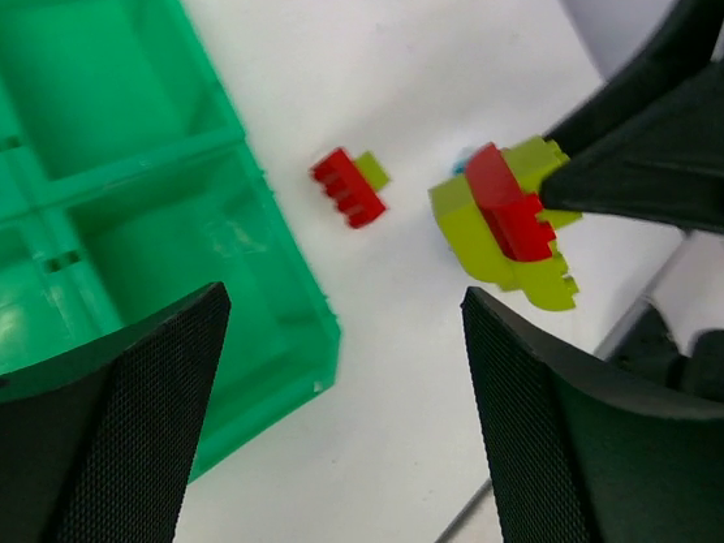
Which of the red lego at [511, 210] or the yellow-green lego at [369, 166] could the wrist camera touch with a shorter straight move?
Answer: The red lego
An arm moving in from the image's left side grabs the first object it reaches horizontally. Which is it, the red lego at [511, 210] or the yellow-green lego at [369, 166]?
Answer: The yellow-green lego
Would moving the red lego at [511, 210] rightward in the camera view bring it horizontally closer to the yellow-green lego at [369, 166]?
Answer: No
